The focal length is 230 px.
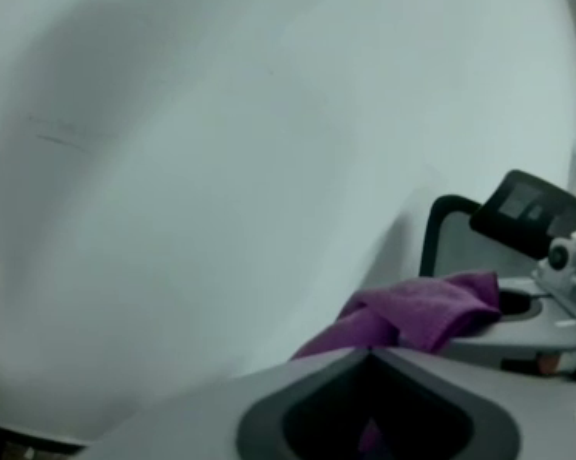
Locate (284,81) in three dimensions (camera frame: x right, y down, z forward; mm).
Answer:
(-16, -254, 375)

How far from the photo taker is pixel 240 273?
0.442m

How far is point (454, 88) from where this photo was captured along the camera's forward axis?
0.471m

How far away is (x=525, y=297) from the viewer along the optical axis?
101 mm

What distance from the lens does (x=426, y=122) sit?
0.474 meters

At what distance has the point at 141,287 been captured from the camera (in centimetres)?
39.5

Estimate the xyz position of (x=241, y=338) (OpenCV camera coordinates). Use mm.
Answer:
(-102, 219, 464)

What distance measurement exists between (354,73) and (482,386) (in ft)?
1.675

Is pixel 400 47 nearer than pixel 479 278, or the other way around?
pixel 479 278

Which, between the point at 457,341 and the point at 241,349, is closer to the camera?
the point at 457,341

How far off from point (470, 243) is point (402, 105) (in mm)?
377

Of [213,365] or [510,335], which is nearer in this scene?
[510,335]

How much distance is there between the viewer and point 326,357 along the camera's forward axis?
0.310ft

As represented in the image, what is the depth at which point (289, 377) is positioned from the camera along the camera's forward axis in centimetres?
7.9

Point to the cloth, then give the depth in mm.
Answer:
(416,312), 98 mm

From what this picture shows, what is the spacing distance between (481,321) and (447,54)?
0.693 metres

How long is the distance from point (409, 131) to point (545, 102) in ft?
3.185

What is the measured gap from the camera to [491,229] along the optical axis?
423 millimetres
